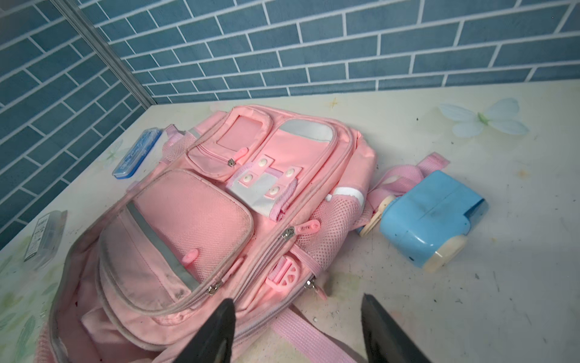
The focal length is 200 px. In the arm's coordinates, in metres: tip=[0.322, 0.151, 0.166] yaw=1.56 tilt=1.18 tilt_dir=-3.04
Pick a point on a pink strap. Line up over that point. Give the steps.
Pink strap: pixel (291, 327)
Where the gripper would land: (333, 343)
Gap right in the picture ≈ -0.045 m
Gap up in the picture ≈ 0.015 m
Picture right, in the arm's axes = (cos(yaw), sin(yaw)) = (cos(1.56), sin(1.56)) = (0.011, 1.000)
Picture up, in the arm's axes = (-sin(yaw), cos(yaw)) = (-1.000, 0.011)
Move = gap right * picture right + gap up * picture up = -0.045 * (0.011, 1.000) + 0.015 * (-1.000, 0.011) = (-0.015, -0.045) m
Target = tip + move = (0.322, 0.151) + (-0.015, -0.045) = (0.307, 0.106) m
Length of the move = sqrt((-0.015)^2 + (-0.045)^2) = 0.047 m
Lined up to begin with (within 0.02 m)? 0.047 >= 0.02, so no
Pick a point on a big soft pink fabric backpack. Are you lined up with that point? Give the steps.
Big soft pink fabric backpack: pixel (234, 223)
Where the gripper would land: (333, 343)
Gap right in the picture ≈ -0.094 m
Gap up in the picture ≈ 0.104 m
Picture right, in the arm's axes = (cos(yaw), sin(yaw)) = (cos(1.56), sin(1.56)) = (0.011, 1.000)
Picture up, in the arm's axes = (-sin(yaw), cos(yaw)) = (-1.000, 0.011)
Move = gap right * picture right + gap up * picture up = -0.094 * (0.011, 1.000) + 0.104 * (-1.000, 0.011) = (-0.105, -0.093) m
Target = tip + move = (0.322, 0.151) + (-0.105, -0.093) = (0.217, 0.058) m
Length of the move = sqrt((-0.105)^2 + (-0.093)^2) = 0.140 m
Lined up (within 0.02 m)? 0.140 >= 0.02, so no
